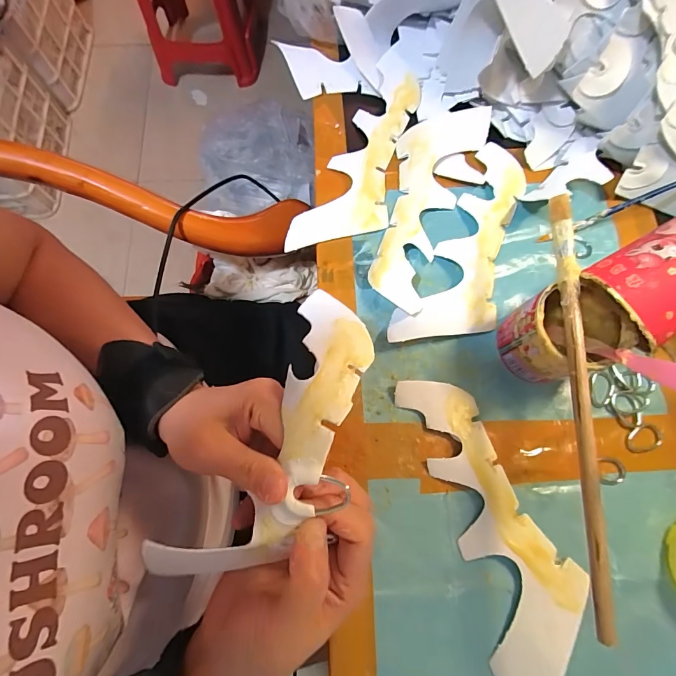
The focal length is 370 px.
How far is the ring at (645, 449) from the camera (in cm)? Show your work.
Opposite edges: (624, 439), (661, 439)
Real size ≈ 2.9 cm
Size in pixels = 661 - 624 = 37 px
Distance = focal length * real size / size in pixels = 370 * 2.9 / 37 = 29.0 cm
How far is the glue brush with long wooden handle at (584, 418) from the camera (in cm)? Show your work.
Opposite edges: (559, 196), (610, 645)
Real size ≈ 27.5 cm
Size in pixels = sqrt((610 - 559)^2 + (645 - 196)^2) = 452 px
Distance = focal length * real size / size in pixels = 370 * 27.5 / 452 = 22.5 cm
